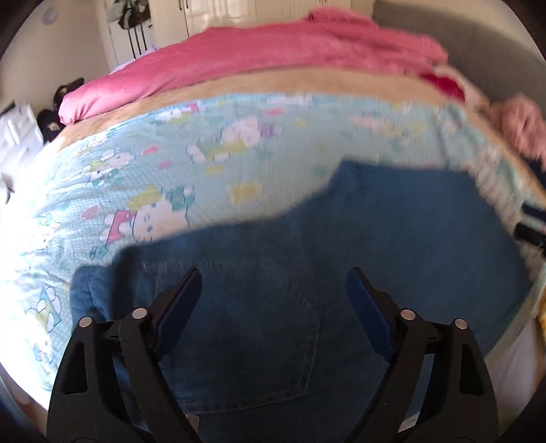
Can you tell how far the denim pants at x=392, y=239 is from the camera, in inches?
The denim pants at x=392, y=239 sits about 6.1 in away.

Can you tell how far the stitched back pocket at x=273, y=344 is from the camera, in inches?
The stitched back pocket at x=273, y=344 sits about 4.5 in away.

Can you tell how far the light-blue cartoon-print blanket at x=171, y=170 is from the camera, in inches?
The light-blue cartoon-print blanket at x=171, y=170 sits about 9.6 in away.

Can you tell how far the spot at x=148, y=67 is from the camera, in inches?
The spot at x=148, y=67 sits about 18.1 in away.

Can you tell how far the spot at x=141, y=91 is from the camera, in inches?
The spot at x=141, y=91 sits about 18.5 in away.

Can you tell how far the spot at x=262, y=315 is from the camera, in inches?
The spot at x=262, y=315 sits about 5.0 in away.

